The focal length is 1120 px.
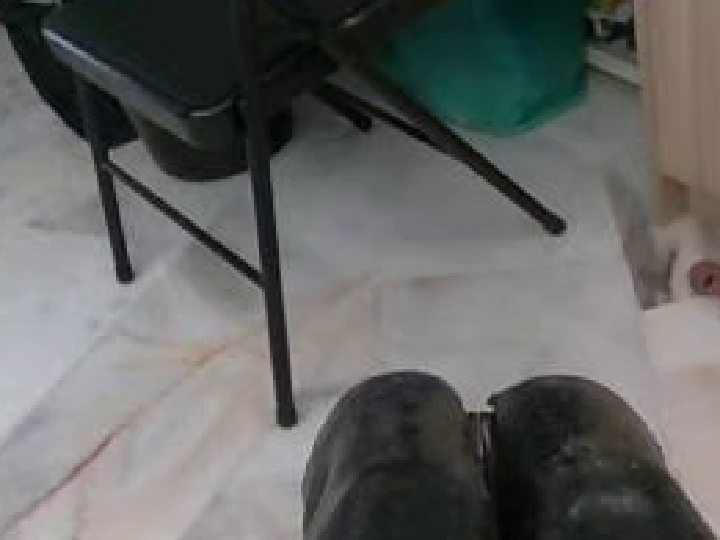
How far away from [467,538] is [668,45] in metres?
1.210

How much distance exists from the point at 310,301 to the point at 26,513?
1.393ft

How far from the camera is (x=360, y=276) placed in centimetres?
145.6

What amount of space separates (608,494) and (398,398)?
22 mm

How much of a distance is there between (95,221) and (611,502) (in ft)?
5.463

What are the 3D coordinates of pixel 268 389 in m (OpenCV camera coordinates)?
(-0.107, 0.143, 1.333)

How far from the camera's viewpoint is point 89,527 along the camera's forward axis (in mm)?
1244

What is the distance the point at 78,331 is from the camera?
150.2 cm

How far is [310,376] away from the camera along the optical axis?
1.339 m

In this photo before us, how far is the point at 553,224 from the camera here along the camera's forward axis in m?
1.402

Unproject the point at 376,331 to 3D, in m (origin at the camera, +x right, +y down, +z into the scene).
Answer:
(0.021, 0.077, 1.369)

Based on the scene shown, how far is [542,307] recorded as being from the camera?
1.329 m

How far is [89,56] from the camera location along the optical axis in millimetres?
1220

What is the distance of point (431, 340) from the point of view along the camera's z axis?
1.332 meters
